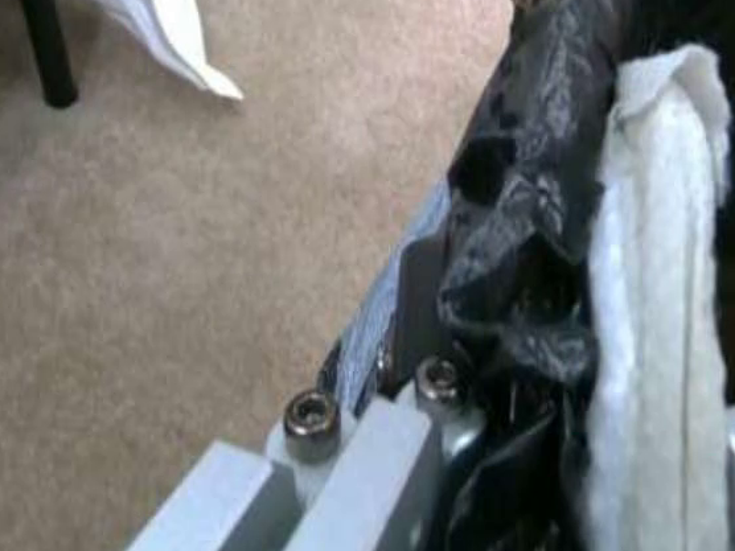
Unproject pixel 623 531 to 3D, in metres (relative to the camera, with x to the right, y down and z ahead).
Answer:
(0.032, 0.024, 0.080)

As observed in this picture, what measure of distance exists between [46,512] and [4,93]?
0.299m

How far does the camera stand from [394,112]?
63.2 cm

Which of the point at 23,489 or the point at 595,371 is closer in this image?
the point at 595,371

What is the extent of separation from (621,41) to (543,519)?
58 millimetres

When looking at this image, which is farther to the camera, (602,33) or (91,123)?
(91,123)

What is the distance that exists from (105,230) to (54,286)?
1.92 inches

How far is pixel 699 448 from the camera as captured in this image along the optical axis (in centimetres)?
8.0

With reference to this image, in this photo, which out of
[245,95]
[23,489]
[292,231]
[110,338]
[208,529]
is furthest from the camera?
[245,95]

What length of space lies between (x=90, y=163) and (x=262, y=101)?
0.492 feet

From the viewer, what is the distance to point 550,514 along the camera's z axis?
0.090m

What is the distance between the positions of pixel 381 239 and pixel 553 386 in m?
0.470

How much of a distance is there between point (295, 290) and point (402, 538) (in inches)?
17.46

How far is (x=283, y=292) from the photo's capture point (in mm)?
517

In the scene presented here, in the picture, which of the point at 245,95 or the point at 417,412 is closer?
the point at 417,412

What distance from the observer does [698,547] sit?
0.254ft

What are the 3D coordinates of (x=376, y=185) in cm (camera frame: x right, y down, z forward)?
(1.0, -6.0, 58.2)

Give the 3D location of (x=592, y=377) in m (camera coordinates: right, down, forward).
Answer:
(0.031, 0.010, 0.086)

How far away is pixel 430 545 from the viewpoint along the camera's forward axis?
88 millimetres

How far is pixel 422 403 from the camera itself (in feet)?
0.316

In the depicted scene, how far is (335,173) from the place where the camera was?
584mm

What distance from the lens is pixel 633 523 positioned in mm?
79

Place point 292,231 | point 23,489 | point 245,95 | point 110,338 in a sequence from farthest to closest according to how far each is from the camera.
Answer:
point 245,95 → point 292,231 → point 110,338 → point 23,489
